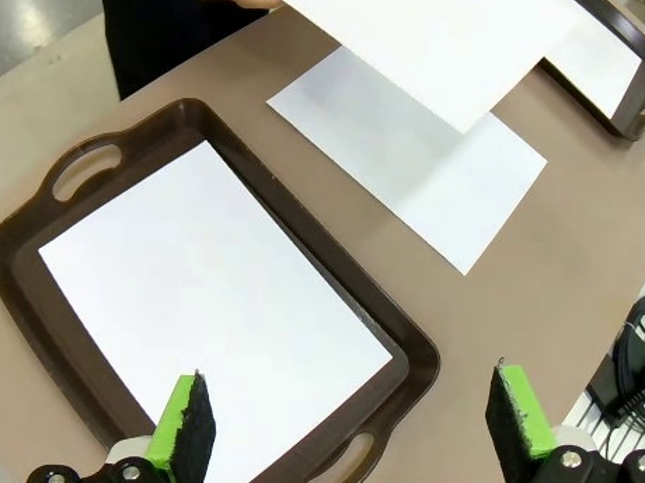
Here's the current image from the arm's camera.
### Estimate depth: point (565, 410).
0.491 m

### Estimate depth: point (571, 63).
0.682 m

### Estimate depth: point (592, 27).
0.730 m

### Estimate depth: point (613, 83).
0.686 m

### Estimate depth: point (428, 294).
0.514 m

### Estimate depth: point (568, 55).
0.687 m

